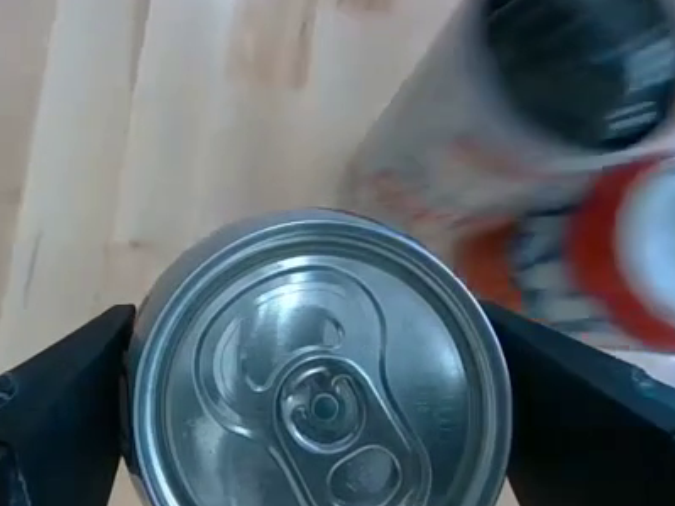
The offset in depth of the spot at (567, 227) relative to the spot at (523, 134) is 5.8 cm.
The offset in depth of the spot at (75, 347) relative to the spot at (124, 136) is -18.0 cm.
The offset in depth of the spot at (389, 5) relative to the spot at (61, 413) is 23.0 cm.
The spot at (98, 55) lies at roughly 26.2 cm from the camera.
